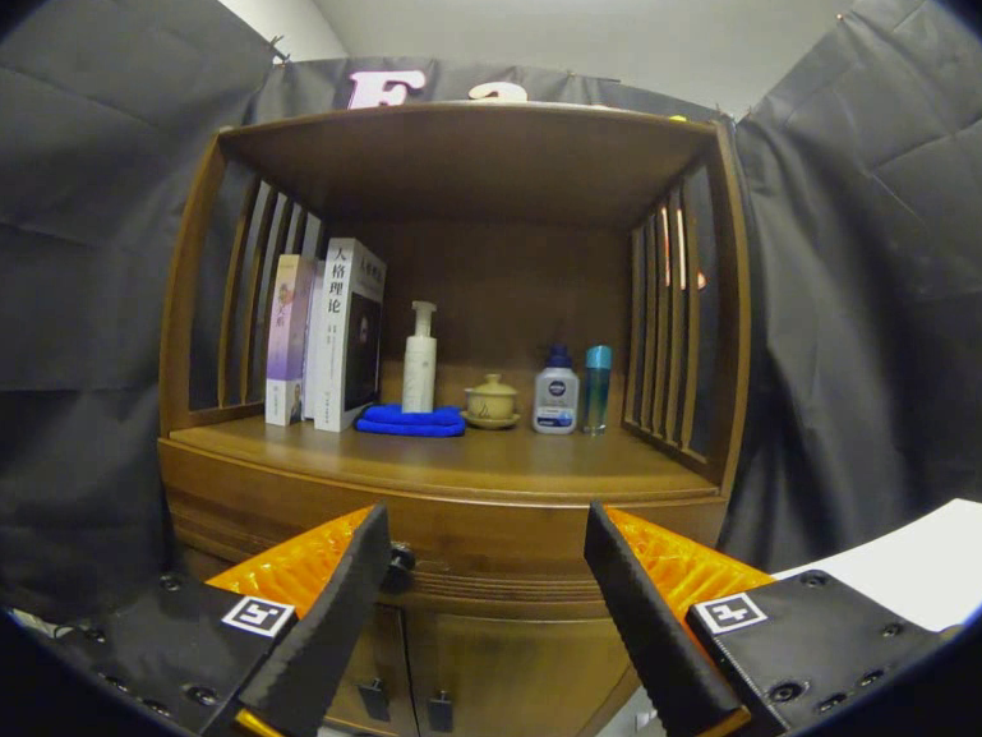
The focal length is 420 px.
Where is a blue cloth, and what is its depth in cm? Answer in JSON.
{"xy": [397, 422], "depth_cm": 49.4}
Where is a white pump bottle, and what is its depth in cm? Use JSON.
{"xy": [419, 345], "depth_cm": 56.3}
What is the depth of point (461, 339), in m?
0.665
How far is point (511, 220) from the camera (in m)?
0.655
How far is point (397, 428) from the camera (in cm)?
48.8
